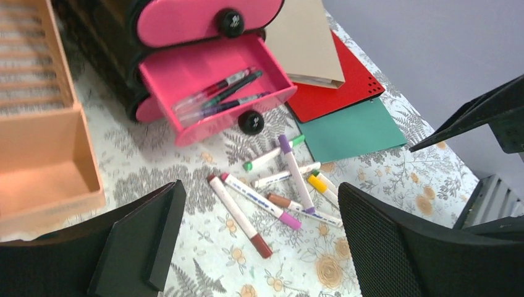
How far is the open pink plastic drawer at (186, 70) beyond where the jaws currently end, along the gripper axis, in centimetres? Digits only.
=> 19.6
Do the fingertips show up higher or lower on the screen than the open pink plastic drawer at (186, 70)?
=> lower
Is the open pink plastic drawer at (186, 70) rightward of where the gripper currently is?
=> no
